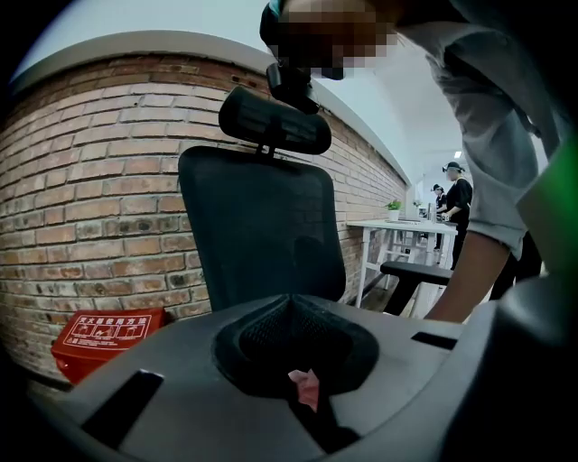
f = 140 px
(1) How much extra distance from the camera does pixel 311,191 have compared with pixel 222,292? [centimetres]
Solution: Roughly 16.7 cm.
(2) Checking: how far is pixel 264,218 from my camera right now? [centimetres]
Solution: Roughly 37.9 cm.
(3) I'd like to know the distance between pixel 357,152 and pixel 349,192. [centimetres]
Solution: Roughly 33.8 cm.
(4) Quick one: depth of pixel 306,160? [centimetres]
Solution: Roughly 59.5 cm.
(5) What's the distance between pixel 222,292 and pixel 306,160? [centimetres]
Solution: Roughly 61.5 cm.
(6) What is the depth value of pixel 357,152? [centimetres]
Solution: Roughly 85.4 cm.
